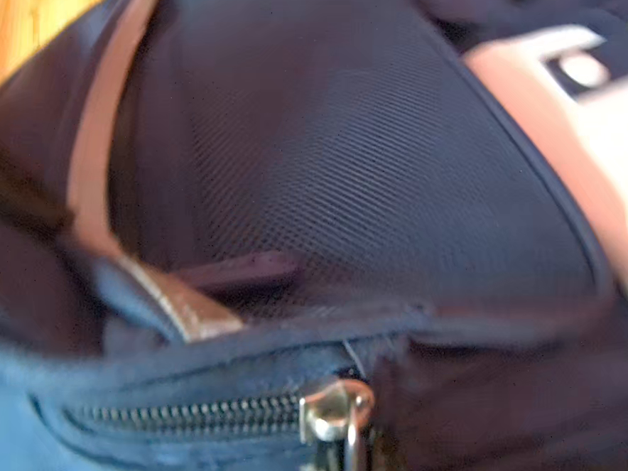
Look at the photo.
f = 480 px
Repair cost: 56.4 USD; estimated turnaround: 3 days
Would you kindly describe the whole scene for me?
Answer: This is a blurry close-up of a dark fabric item with a ribbed or mesh-like panel and a brownish strap on the left. A zipper with a shiny metal pull runs along the bottom, on bluish fabric. A pinkish area with a pale round spot on a dark patch is at the upper right, and a bit of warm-toned, wood-like surface shows at the upper left.
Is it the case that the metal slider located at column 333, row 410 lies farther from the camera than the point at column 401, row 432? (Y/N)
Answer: N.
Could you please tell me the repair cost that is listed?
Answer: The listed repair cost is 56.4 USD.
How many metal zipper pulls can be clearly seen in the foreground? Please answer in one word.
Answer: One
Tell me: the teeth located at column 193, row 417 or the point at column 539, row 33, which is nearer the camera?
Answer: The teeth located at column 193, row 417.
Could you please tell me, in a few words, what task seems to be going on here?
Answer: Handling or inspecting a bag
